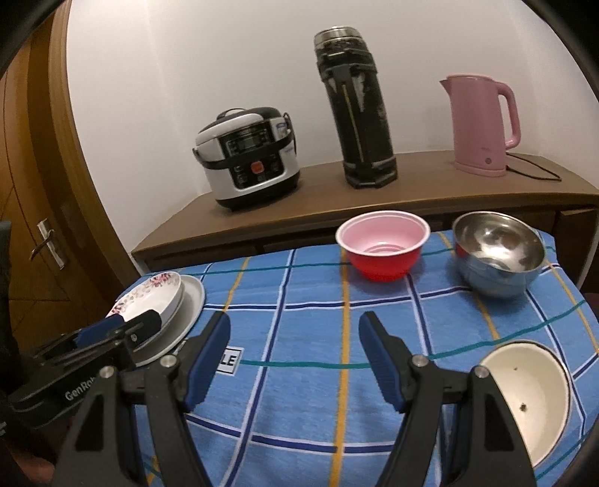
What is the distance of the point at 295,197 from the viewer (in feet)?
1.50

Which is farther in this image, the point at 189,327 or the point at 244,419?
the point at 189,327

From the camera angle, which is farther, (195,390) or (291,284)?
(291,284)

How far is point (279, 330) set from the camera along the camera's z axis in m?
0.24

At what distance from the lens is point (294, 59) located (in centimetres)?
51.1

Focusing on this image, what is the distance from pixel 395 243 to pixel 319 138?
1.636 ft

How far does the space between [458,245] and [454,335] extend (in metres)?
0.09

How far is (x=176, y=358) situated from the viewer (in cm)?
7.3

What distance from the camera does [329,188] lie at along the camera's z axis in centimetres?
45.7

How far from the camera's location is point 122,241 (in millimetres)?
472

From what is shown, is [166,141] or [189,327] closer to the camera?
[189,327]

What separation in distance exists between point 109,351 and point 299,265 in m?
0.27

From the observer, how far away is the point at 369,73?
29.8 centimetres

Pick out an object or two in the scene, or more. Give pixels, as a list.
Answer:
- red bowl (382, 249)
- cream bowl (532, 405)

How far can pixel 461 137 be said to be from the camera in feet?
1.16

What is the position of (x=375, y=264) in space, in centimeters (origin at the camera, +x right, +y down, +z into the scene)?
(8.9, 0.8, 23.4)

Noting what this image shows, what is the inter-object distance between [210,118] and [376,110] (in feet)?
1.89

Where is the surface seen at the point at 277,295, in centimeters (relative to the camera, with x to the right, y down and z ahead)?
(-1.9, 5.0, 29.3)
